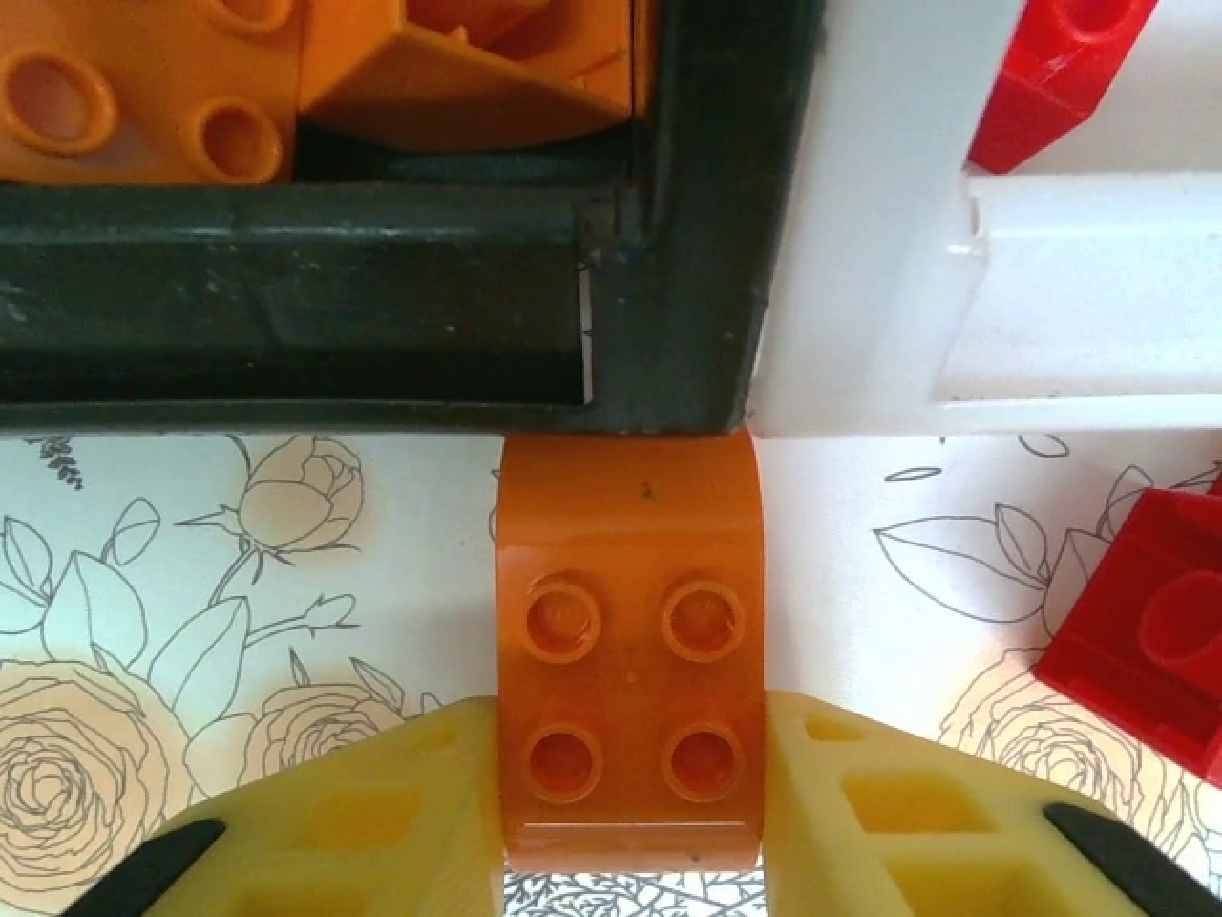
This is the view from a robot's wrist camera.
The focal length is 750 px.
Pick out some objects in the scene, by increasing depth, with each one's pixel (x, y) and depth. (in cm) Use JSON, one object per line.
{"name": "black plastic bin", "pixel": [615, 281], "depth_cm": 5.9}
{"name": "white plastic bin", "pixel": [1081, 287], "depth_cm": 6.2}
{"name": "red toy block", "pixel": [1062, 58], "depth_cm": 8.0}
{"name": "red toy block", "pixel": [1140, 646], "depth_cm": 9.4}

